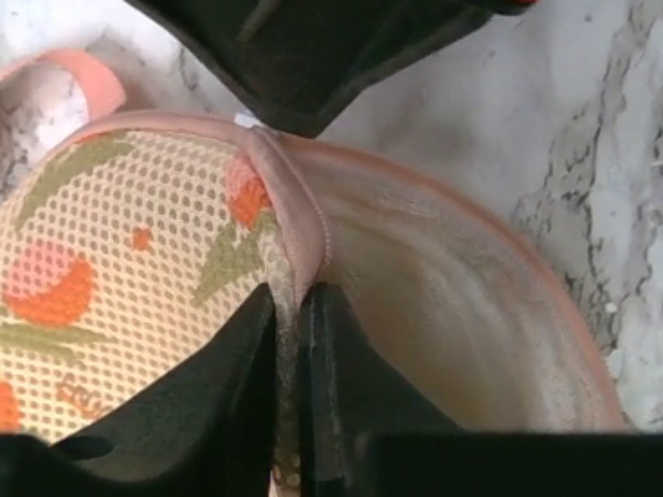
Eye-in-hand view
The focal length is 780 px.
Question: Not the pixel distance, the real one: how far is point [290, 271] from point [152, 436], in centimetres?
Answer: 6.5

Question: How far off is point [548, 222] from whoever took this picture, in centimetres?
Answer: 19.4

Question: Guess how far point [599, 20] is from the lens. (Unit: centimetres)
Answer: 18.4

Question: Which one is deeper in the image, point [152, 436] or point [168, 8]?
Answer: point [168, 8]

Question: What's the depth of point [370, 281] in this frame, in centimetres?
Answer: 17.0

